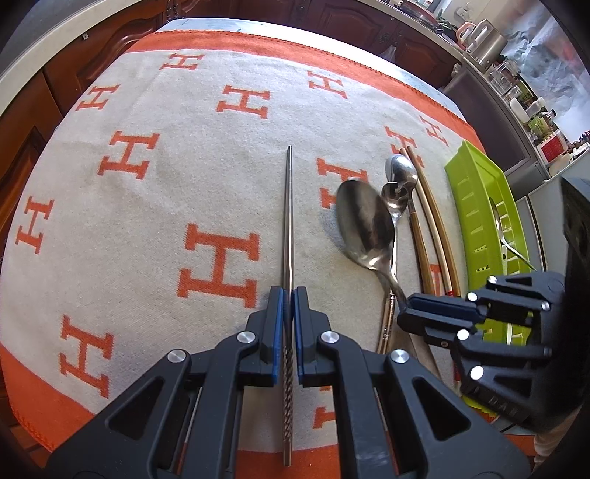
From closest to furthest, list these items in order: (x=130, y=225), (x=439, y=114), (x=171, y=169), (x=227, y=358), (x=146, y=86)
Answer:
(x=227, y=358) → (x=130, y=225) → (x=171, y=169) → (x=146, y=86) → (x=439, y=114)

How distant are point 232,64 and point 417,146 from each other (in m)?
0.236

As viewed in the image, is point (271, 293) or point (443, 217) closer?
point (271, 293)

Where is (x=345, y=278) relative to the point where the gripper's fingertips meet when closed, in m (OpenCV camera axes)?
(0.037, -0.004, 0.013)

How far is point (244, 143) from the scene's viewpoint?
162 mm

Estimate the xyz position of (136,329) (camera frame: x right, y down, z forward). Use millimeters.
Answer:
(-88, 57, 100)

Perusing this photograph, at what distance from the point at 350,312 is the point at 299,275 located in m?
0.042

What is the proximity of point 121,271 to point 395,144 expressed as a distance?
26.7 centimetres

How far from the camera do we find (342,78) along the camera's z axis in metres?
0.240

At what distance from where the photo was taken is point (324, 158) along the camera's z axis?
176mm

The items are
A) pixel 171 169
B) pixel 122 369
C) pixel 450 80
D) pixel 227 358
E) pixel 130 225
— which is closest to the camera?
pixel 227 358

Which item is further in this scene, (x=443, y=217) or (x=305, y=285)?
(x=443, y=217)

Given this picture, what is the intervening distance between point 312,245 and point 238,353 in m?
0.089

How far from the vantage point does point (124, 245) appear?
0.115m

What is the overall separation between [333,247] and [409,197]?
0.088 meters

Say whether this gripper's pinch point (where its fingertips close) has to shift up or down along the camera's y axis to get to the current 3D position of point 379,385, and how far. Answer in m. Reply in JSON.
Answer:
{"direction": "down", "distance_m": 0.021}

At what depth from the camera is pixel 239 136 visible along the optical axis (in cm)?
16.3

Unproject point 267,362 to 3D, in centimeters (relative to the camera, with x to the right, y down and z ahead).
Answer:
(-0.8, 4.7, 7.1)

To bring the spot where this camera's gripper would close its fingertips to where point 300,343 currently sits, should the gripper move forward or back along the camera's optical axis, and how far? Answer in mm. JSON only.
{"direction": "back", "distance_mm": 53}

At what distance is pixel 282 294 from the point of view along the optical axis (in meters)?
0.115

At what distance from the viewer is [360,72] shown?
0.264 metres

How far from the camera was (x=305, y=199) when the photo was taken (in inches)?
6.18

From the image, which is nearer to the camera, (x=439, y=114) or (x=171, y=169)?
(x=171, y=169)

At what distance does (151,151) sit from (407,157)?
0.774ft

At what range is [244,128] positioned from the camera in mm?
168

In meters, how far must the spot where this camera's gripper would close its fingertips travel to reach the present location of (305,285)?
0.012

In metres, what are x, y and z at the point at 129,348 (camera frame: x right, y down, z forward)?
(-0.093, 0.068, 0.094)
